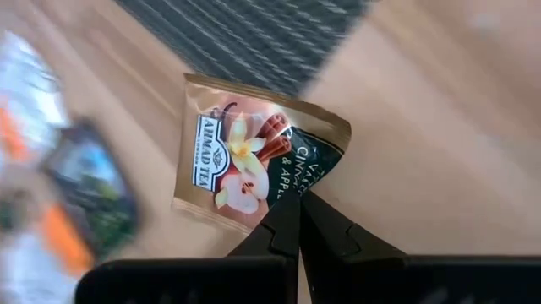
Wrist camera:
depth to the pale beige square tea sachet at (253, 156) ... 113 millimetres
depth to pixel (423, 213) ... 91 millimetres
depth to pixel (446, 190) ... 88 millimetres
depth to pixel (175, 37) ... 121 millimetres
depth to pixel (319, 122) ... 100 millimetres
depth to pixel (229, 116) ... 115 millimetres
